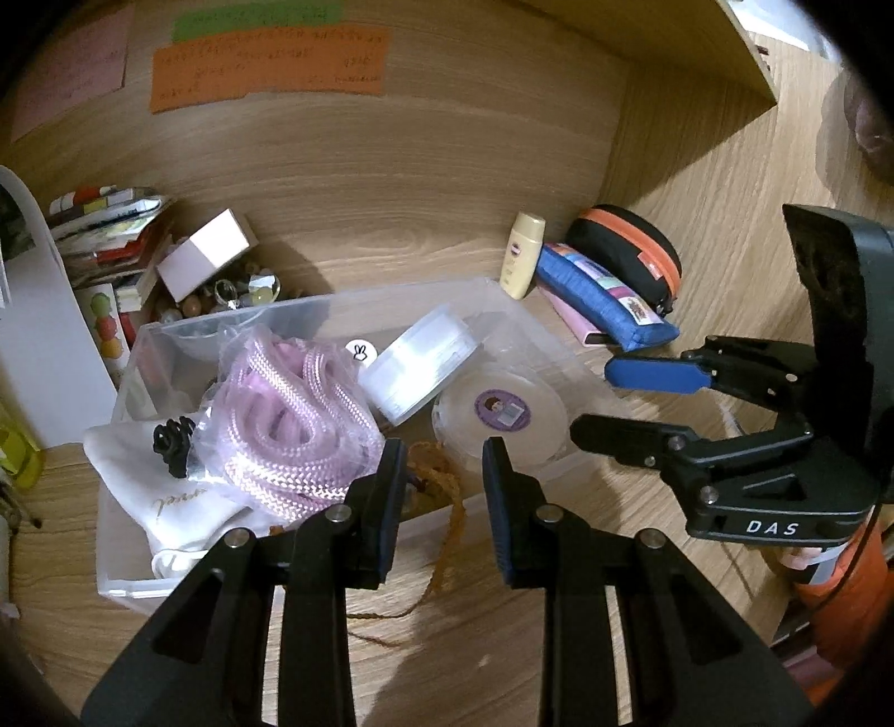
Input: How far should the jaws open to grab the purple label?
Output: About 2.9 cm
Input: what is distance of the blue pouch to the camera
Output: About 34.3 cm
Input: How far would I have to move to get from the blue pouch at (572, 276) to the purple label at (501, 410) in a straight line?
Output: About 23.6 cm
